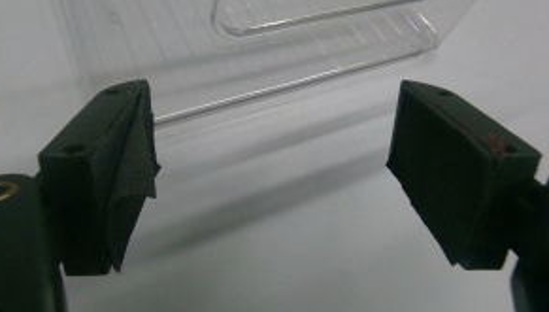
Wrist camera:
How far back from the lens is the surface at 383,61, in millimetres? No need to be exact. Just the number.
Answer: 179
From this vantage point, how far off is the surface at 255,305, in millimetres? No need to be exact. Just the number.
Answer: 120
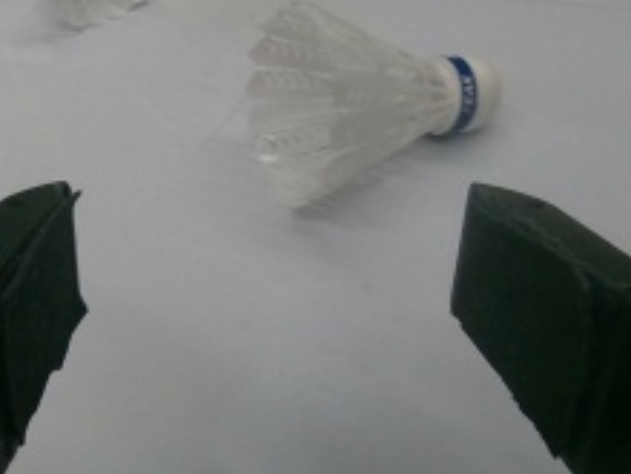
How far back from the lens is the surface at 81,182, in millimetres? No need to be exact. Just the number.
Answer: 215
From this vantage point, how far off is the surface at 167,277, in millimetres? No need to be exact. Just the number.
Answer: 183
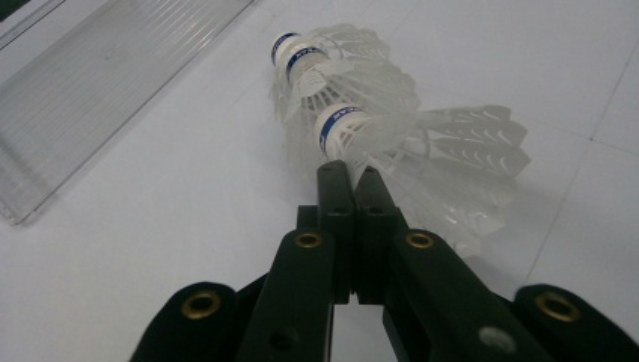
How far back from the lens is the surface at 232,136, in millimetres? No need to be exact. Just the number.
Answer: 196
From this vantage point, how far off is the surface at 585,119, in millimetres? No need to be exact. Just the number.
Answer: 155
